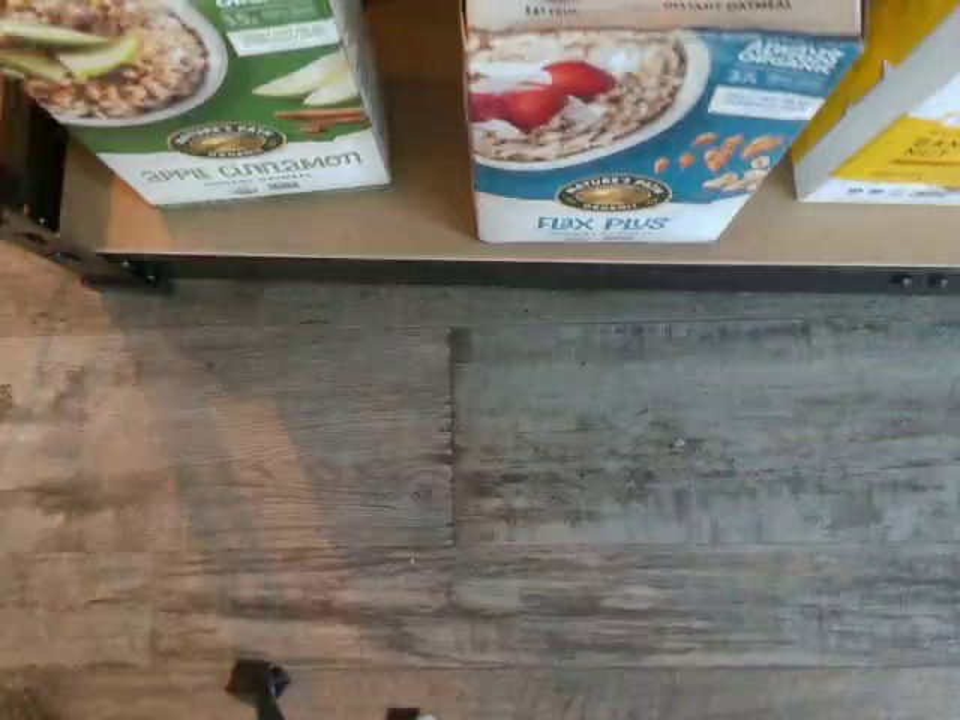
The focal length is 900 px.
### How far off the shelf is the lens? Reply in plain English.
It's 46.9 cm up.

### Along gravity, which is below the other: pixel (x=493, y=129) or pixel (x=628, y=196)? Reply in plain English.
It's pixel (x=628, y=196).

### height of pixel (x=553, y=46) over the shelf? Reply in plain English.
It's 19.4 cm up.

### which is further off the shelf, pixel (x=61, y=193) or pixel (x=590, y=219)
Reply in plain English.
It's pixel (x=590, y=219).

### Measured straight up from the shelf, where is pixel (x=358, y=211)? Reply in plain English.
It's 0.0 cm up.

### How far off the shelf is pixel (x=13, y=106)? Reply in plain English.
It's 5.0 cm up.

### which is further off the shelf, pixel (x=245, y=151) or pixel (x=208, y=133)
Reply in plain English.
It's pixel (x=208, y=133).

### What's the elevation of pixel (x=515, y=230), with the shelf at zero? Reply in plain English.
It's 3.3 cm up.

